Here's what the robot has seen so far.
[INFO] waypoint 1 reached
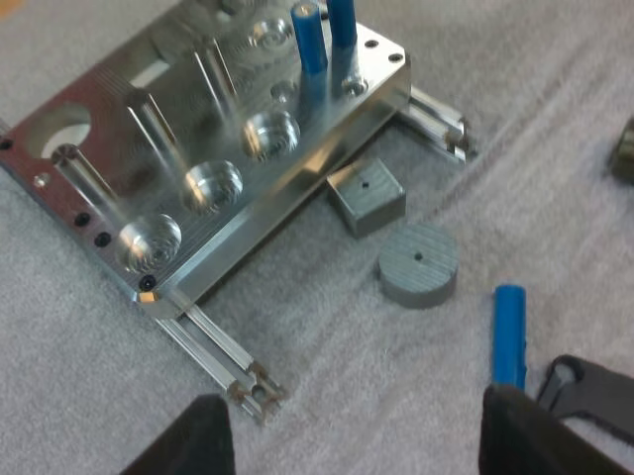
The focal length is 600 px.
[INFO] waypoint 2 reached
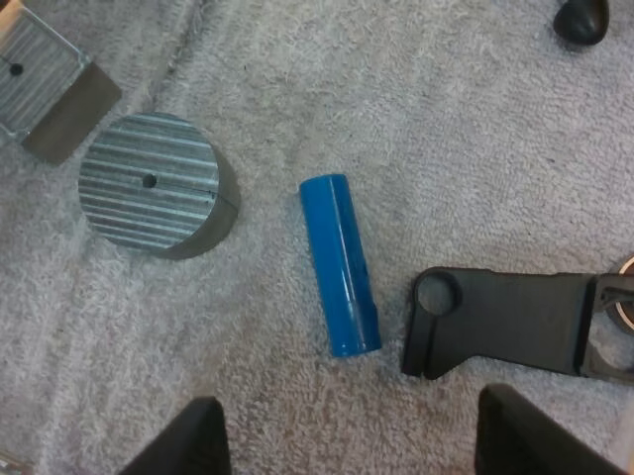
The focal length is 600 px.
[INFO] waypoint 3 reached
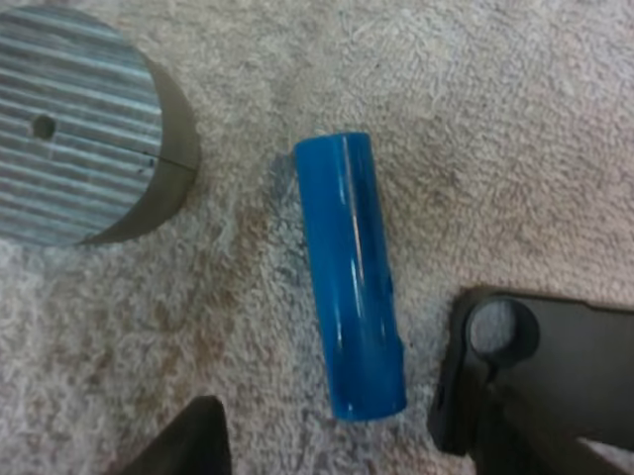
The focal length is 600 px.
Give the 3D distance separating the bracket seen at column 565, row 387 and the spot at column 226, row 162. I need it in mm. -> The distance of the bracket seen at column 565, row 387 from the spot at column 226, row 162 is about 95 mm.
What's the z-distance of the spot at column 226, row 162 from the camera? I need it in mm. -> The spot at column 226, row 162 has a depth from the camera of 149 mm.
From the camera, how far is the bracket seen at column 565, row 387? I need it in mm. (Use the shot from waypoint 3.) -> The range from the camera to the bracket seen at column 565, row 387 is 136 mm.
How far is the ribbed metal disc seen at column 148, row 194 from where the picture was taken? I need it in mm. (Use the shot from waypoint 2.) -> The depth of the ribbed metal disc seen at column 148, row 194 is 205 mm.
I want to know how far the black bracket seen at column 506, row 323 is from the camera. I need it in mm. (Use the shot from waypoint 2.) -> The estimated depth of the black bracket seen at column 506, row 323 from the camera is 206 mm.
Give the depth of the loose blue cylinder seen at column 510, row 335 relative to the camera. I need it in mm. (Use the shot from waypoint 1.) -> Measured from the camera, the loose blue cylinder seen at column 510, row 335 is 355 mm away.
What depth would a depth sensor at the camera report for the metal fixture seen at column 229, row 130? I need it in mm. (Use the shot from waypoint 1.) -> Looking through the camera, the metal fixture seen at column 229, row 130 is about 401 mm away.
